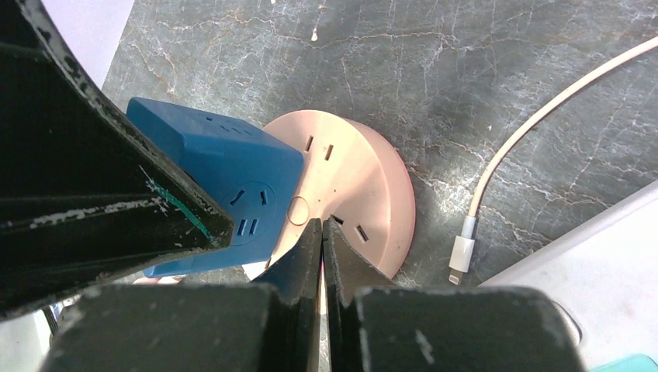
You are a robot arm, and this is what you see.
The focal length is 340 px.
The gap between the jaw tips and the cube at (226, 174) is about 48 mm.
